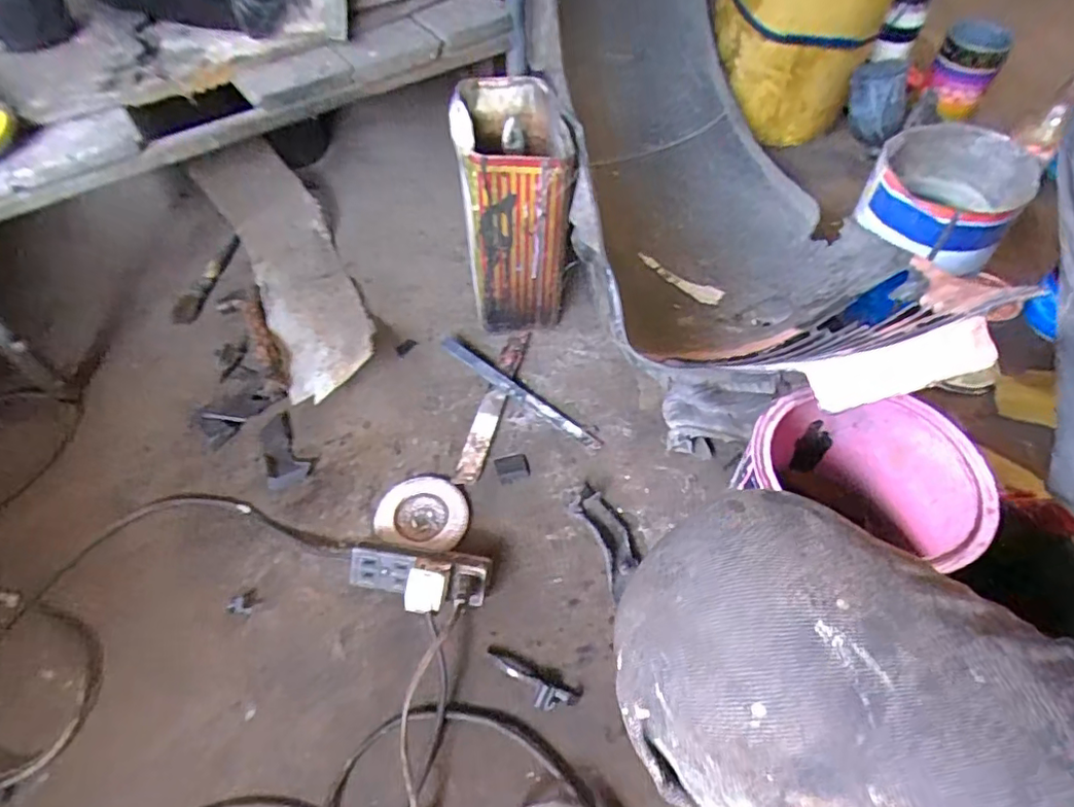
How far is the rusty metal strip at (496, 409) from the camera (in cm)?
70.9
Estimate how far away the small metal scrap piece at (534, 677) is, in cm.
53.0
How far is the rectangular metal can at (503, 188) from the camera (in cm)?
74.3
